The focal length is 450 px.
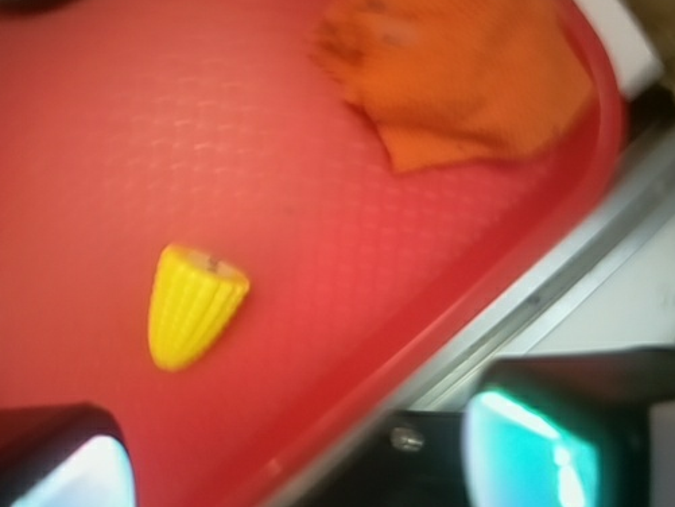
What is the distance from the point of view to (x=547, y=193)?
185mm

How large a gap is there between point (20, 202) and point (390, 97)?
0.490 ft

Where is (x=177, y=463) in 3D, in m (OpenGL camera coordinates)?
(-0.064, -0.084, -0.169)

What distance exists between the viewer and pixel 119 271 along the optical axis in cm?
16.6

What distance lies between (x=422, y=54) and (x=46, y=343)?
0.601 feet

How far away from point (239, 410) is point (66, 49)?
158mm

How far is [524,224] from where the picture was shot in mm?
183

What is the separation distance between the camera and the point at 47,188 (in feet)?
0.53

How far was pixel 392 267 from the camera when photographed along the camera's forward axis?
0.18 m

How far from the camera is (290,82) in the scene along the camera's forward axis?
17.6 centimetres

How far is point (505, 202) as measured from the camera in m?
0.19

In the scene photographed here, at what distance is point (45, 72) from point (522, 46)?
18.3 centimetres

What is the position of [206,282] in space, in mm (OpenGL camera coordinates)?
(-48, -10, -160)

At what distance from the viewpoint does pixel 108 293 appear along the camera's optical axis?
16.6 centimetres

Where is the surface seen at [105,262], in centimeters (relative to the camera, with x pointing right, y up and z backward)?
(-9.0, -0.3, -16.5)

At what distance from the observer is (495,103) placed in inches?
6.76

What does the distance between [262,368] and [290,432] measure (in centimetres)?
2.7

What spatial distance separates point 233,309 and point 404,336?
67 millimetres
